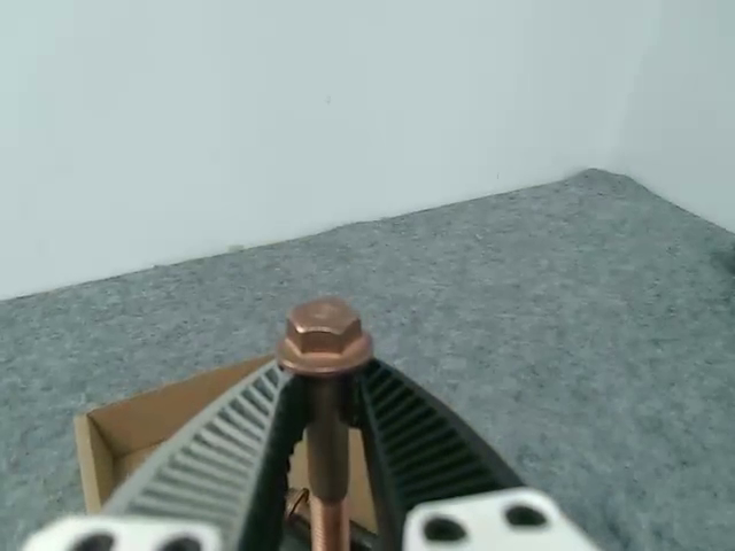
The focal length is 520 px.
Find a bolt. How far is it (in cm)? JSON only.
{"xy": [325, 335], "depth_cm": 10.2}
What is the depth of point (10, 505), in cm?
24.6
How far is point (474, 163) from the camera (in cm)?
55.2
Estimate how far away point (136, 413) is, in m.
0.266
